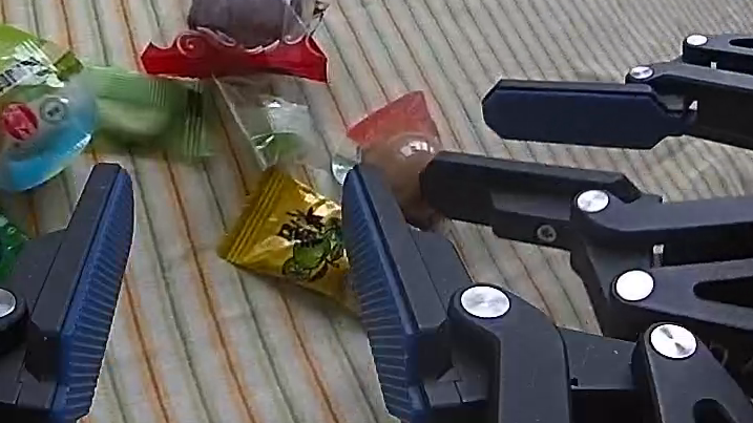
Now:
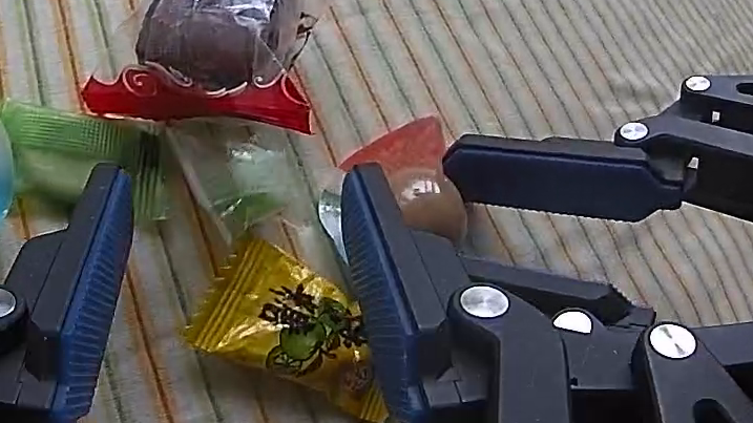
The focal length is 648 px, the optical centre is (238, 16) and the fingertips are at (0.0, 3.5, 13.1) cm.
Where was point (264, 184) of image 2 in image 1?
[291, 127]
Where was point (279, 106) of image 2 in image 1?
[305, 59]
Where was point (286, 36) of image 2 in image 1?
[307, 11]
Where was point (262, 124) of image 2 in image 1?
[289, 78]
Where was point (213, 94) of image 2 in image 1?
[252, 52]
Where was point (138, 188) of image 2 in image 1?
[186, 135]
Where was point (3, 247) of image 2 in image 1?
[75, 177]
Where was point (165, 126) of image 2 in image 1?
[211, 80]
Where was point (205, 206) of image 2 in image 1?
[244, 140]
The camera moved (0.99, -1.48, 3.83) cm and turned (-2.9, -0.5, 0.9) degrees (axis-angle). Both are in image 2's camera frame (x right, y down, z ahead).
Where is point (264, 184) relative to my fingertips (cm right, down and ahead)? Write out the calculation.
Match in image 1: (291, 127)
Lens distortion: small
With the camera's turn undone = (291, 127) rotated by (2.9, 0.5, -0.9) degrees = (298, 93)
Parallax in y = 93 - 184 = -91 px
Pixels from centre = 93 - 16 = 77 px
Depth = (focal length · move down - pixels from centre · move ahead) / parallax = (648 · (-1.48) - 77 · 3.83) / (-91) = (-959.04 - 294.91) / (-91) = -1253.95 / (-91) = 13.8 cm
Right of the camera ≈ 0.6 cm
Down from the camera ≈ 3.7 cm
Offset = (right, down, depth) - fingertips = (0.6, 3.7, 13.8) - (0.0, 3.5, 13.1) = (0.6, 0.2, 0.7) cm
Between the fingers? maybe
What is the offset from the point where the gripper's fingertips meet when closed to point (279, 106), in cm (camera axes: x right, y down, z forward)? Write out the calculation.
Match in image 1: (305, 59)
Lens distortion: small
With the camera's turn undone = (305, 59) rotated by (2.9, 0.5, -0.9) degrees = (311, 25)
Parallax in y = 25 - 106 = -81 px
Pixels from centre = 25 - 16 = 9 px
Depth = (focal length · move down - pixels from centre · move ahead) / parallax = (648 · (-1.48) - 9 · 3.83) / (-81) = (-959.04 - 34.47) / (-81) = -993.51 / (-81) = 12.3 cm
Right of the camera = (x - centre x) · depth / focal length = (279 - 238) · 12.3 / 648 = 0.8 cm
Down from the camera = (y - centre y) · depth / focal length = (106 - 16) · 12.3 / 648 = 1.7 cm
Offset = (right, down, depth) - fingertips = (0.8, 1.7, 12.3) - (0.0, 3.5, 13.1) = (0.8, -1.8, -0.8) cm
Between the fingers? no
